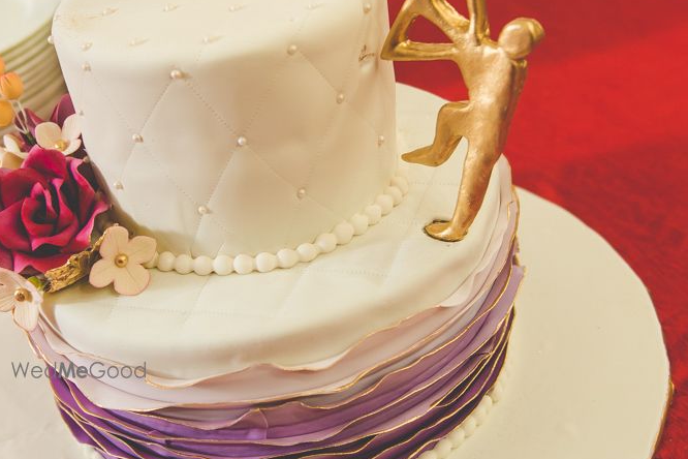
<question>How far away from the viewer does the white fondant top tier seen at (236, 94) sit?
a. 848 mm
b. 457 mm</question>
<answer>a.</answer>
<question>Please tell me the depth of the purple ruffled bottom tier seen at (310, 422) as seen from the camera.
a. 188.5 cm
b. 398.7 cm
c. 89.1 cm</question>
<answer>c.</answer>
